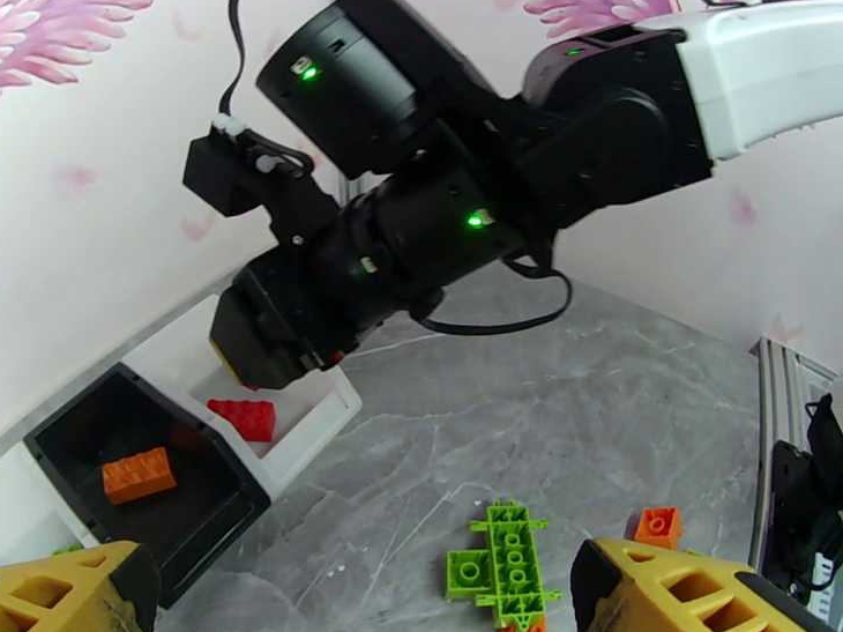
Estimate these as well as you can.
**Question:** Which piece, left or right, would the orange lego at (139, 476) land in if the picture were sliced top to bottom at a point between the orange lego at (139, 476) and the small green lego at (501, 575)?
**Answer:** left

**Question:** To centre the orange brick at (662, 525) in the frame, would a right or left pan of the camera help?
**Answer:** right

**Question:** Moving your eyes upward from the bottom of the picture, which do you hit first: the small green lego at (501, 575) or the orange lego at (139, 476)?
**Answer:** the small green lego

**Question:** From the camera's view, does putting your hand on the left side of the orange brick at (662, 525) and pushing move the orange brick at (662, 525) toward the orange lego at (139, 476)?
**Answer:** no

